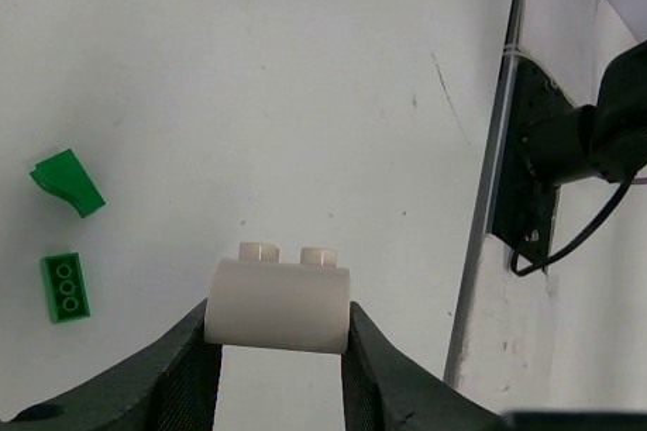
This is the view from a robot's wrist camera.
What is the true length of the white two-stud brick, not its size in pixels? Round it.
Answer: 3 cm, roughly.
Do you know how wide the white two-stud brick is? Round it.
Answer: Maybe 2 cm.
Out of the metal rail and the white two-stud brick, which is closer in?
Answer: The closer one is the white two-stud brick.
